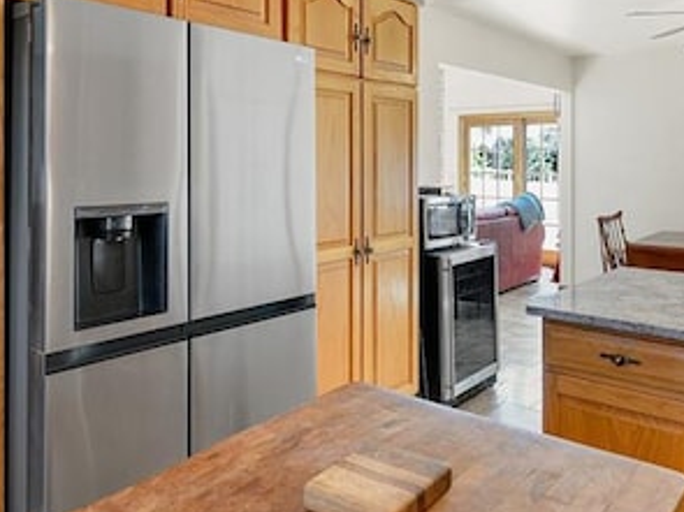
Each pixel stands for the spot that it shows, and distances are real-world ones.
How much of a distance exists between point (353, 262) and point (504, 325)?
267 centimetres

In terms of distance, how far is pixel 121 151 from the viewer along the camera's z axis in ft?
5.96

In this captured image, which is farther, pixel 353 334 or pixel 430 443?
pixel 353 334

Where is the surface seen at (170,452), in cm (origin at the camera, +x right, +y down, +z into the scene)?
(-46, 54, 200)

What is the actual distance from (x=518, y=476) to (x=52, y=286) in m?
1.25

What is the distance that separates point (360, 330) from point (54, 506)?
1446mm

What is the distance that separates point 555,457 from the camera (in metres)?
1.07

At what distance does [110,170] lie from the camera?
1803 millimetres

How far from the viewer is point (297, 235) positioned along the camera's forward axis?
231 cm

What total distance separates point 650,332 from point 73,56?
5.58ft

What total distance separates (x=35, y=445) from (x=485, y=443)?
1216mm

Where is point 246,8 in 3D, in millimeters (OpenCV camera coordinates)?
(-343, -925, 2338)

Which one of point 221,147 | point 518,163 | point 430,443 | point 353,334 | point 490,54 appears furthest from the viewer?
point 518,163

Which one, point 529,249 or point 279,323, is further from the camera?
point 529,249

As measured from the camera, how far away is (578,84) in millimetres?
6109

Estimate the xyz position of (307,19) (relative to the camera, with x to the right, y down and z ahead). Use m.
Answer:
(-0.13, -0.98, 2.56)

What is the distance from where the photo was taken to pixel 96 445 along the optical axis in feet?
6.12

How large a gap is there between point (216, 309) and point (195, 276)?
5.1 inches

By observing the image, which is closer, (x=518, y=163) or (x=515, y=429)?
(x=515, y=429)

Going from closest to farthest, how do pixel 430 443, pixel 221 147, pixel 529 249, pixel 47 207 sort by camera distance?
1. pixel 430 443
2. pixel 47 207
3. pixel 221 147
4. pixel 529 249

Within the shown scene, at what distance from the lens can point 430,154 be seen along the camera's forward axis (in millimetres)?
4450

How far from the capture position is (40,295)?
1.74 metres

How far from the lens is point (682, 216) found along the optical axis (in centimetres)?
560
